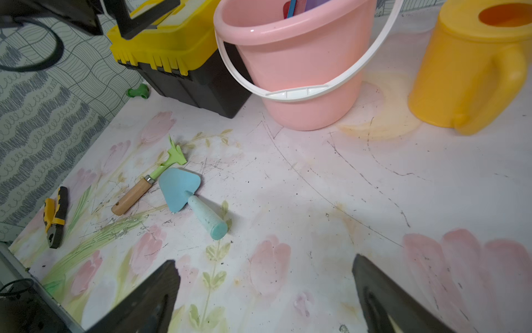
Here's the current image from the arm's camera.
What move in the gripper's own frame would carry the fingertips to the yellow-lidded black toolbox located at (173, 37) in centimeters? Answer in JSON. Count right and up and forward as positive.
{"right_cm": -14.3, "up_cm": 12.0, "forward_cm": 27.4}
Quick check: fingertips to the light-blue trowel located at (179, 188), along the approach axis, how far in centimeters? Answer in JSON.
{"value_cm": 23.3}
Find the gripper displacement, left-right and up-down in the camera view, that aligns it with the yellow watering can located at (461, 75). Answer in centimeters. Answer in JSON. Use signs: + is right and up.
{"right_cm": 21.7, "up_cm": 7.7}
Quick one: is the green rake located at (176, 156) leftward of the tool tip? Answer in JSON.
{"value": true}
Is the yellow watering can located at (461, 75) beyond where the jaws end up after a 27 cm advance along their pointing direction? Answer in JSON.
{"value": false}
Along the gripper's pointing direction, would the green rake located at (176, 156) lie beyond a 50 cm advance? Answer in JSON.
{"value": false}
